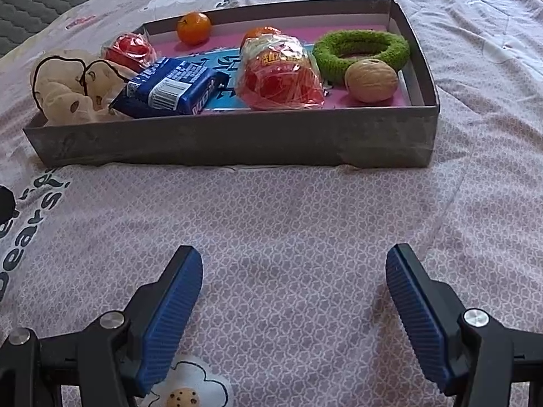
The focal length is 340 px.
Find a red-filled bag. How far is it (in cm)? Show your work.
Location: (280, 74)
Opposite edges: (238, 71), (318, 71)
Size in the image = 318 - 238 = 80 px
Actual size ≈ 4.9 cm
Distance from the camera = focal length × actual size / size in the image = 340 × 4.9 / 80 = 20.8 cm
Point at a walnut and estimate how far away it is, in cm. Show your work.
Location: (371, 80)
Opposite edges: (344, 81), (398, 81)
Size in the image = 398 - 344 = 54 px
Actual size ≈ 3.4 cm
Distance from the camera = focal length × actual size / size in the image = 340 × 3.4 / 54 = 21.4 cm
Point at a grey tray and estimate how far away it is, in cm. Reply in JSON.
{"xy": [233, 139], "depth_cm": 18.5}
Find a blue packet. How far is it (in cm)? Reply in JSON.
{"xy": [169, 91], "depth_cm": 21.4}
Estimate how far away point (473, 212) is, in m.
0.147
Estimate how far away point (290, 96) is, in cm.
19.7
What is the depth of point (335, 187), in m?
0.172
